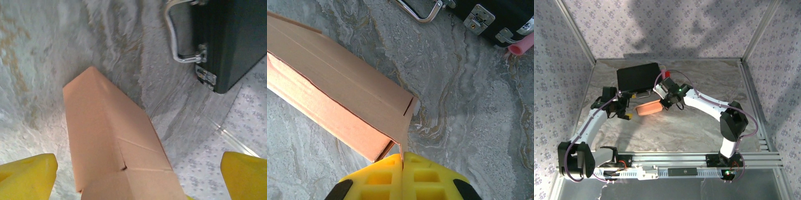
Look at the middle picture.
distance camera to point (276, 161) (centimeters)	21.0
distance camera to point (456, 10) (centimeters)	20.5
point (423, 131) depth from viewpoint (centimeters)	21.6
